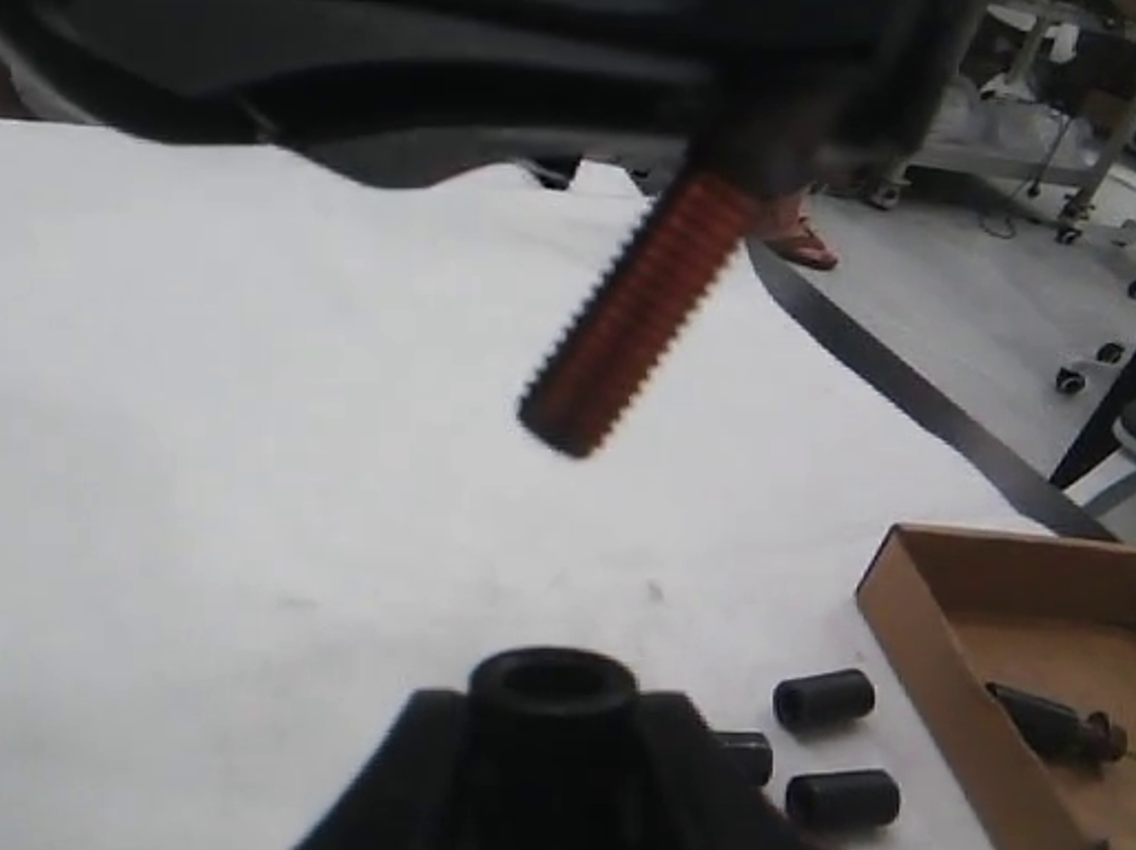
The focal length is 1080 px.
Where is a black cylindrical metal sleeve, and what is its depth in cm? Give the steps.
Pixel: (849, 797)
Endpoints: (839, 772), (844, 829)
Apparent size = sqrt((844 - 839)^2 + (829 - 772)^2) = 57 px
Physical size ≈ 1.8 cm
Distance from the camera = focal length * physical size / apparent size = 1080 * 1.8 / 57 = 34.1 cm
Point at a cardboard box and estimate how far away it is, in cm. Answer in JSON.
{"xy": [1090, 625], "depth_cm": 50.2}
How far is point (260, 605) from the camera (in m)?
0.371
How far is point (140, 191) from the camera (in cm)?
58.6
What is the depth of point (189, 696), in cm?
33.4
